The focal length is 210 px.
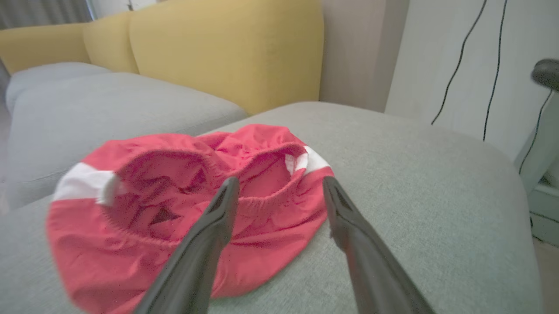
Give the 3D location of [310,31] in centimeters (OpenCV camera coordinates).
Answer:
(9.6, -43.2, 67.2)

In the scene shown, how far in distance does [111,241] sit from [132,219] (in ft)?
0.058

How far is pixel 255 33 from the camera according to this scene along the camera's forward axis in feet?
1.935

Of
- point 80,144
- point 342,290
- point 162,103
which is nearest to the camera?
point 342,290

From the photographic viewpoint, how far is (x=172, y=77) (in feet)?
3.286

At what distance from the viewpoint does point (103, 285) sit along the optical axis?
12.1cm

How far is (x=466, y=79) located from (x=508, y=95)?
0.136m

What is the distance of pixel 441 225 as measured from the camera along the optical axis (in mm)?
207

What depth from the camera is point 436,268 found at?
17.0 centimetres

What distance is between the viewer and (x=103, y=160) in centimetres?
15.5

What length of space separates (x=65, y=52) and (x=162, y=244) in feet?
8.882

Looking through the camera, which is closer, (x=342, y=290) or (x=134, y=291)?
(x=134, y=291)

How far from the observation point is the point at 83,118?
511 mm

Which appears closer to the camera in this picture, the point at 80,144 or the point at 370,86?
the point at 80,144

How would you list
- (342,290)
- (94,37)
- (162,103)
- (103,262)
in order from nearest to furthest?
1. (103,262)
2. (342,290)
3. (162,103)
4. (94,37)

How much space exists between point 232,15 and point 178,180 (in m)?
0.647

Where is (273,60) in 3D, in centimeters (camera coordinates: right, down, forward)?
(-1.9, -31.0, 62.0)

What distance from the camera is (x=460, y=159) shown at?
0.311m

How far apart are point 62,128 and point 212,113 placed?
345mm

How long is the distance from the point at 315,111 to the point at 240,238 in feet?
1.286

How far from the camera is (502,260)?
180mm

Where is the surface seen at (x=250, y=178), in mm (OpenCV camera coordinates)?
(-27, 11, 197)

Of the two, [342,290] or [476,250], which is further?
[476,250]
